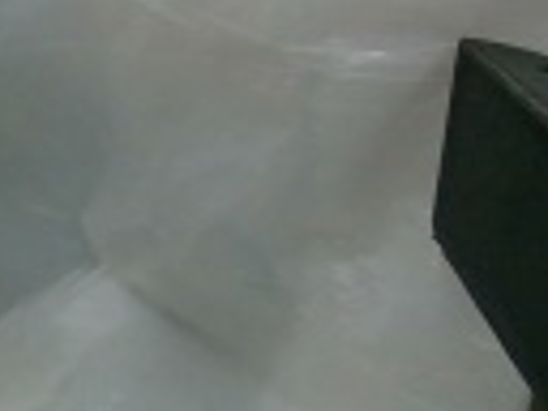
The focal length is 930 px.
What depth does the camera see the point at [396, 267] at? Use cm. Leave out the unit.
14
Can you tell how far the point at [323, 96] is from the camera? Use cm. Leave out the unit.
14
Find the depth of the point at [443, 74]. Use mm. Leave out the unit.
129
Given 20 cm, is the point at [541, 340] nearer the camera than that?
yes
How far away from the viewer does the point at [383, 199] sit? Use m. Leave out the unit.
0.14
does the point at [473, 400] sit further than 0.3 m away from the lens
no
